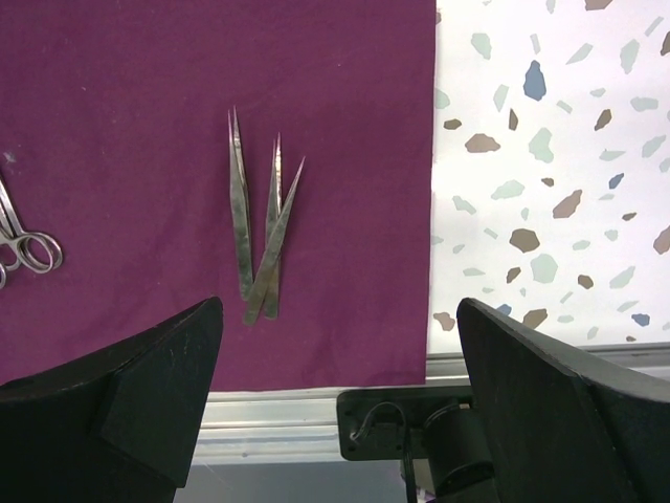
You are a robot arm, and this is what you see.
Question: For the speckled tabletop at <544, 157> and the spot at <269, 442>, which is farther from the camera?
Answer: the spot at <269, 442>

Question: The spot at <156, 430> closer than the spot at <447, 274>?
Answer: yes

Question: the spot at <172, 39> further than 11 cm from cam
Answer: yes

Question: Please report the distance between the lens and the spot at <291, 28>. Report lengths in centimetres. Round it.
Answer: 22 cm

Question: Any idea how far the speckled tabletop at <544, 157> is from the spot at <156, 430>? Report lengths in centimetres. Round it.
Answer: 25 cm

